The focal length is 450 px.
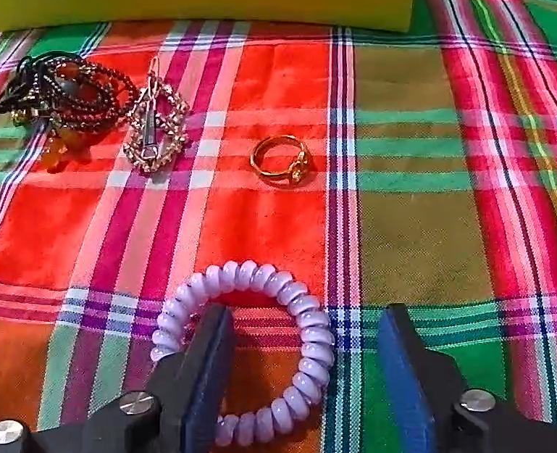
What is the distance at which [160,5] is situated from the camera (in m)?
0.215

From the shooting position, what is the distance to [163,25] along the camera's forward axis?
22.1 cm

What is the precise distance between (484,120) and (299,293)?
10.8cm

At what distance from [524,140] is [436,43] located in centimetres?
6.9

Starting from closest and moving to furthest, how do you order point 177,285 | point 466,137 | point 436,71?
point 177,285
point 466,137
point 436,71

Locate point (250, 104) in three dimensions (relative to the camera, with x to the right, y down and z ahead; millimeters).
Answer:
(-12, -50, 180)

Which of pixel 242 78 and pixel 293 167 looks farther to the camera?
pixel 242 78

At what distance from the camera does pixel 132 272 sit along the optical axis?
0.141 metres

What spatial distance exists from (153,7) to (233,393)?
0.200 meters

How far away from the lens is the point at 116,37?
220mm

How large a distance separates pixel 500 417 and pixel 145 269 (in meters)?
0.112

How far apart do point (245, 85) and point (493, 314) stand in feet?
0.443

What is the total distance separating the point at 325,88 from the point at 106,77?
0.341 feet

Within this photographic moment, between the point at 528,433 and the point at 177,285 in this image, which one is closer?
the point at 528,433

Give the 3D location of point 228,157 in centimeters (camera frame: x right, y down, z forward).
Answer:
(-1.9, -2.6, 16.6)

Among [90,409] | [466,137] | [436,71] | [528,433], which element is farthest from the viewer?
[436,71]

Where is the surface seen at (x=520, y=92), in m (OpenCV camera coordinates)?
(0.110, -0.060, 0.175)

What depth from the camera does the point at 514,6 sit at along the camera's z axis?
0.696 feet

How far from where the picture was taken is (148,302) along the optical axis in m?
0.135

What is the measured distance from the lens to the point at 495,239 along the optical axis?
138mm

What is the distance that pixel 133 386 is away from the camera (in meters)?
0.120

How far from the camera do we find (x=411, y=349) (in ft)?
0.306

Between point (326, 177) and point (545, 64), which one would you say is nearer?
point (326, 177)
